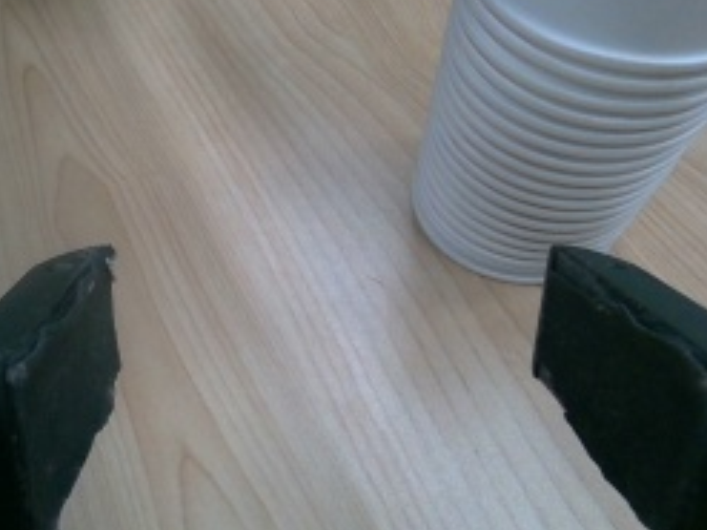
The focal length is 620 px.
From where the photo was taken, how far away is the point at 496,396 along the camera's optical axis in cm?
19.7

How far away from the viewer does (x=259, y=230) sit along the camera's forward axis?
0.727 ft

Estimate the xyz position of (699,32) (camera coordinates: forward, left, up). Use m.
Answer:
(0.133, -0.069, 0.047)

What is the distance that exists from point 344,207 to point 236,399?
8.0 centimetres

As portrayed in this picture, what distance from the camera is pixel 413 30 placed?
27.9 centimetres

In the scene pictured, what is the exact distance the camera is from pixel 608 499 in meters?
0.184

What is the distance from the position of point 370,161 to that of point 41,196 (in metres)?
0.126

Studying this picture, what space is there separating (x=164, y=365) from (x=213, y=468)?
0.120 feet

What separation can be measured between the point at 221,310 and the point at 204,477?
5.3 centimetres

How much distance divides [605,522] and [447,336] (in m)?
0.066

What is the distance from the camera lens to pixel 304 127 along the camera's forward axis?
0.810 ft

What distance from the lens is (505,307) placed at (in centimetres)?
21.2

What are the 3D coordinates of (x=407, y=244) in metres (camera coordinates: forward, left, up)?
(0.222, -0.018, 0.007)

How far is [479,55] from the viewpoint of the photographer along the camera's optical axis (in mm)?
158

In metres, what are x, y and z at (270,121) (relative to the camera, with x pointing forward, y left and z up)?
(0.248, 0.034, 0.058)

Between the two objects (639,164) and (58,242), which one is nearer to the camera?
(639,164)

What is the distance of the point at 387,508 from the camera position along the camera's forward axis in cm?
17.8

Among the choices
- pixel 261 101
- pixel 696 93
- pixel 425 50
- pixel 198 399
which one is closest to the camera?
pixel 696 93

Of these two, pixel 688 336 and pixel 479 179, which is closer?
pixel 688 336

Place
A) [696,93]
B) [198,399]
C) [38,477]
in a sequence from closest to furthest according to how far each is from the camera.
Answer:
[38,477]
[696,93]
[198,399]

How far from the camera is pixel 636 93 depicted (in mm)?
143

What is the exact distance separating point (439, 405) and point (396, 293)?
1.55 inches

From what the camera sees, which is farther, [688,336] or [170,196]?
[170,196]
